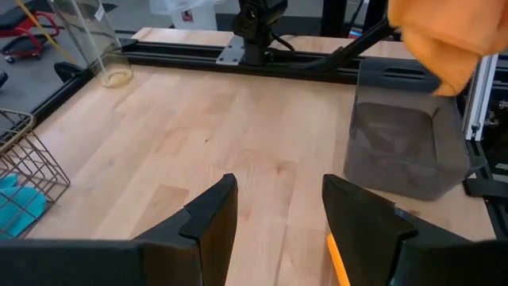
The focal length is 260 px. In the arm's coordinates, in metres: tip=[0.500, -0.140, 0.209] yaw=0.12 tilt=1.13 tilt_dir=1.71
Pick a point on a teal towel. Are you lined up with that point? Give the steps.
Teal towel: pixel (14, 226)
Spot straight below the gripper: below the picture
Gap right in the picture ≈ -0.327 m
Gap up in the picture ≈ 0.092 m
Picture right, in the arm's axes = (cos(yaw), sin(yaw)) = (cos(0.12), sin(0.12)) = (0.993, 0.120)
Picture up, in the arm's axes = (-sin(yaw), cos(yaw)) = (-0.120, 0.993)
Move = gap right × picture right + gap up × picture up = -0.327 × (0.993, 0.120) + 0.092 × (-0.120, 0.993) = (-0.336, 0.052) m
Target = tip + move = (0.500, -0.140) + (-0.336, 0.052) = (0.164, -0.088) m
Distance to move = √((-0.336)² + 0.052²) = 0.340 m
Lined up (within 0.02 m)? 0.340 ≥ 0.02, so no
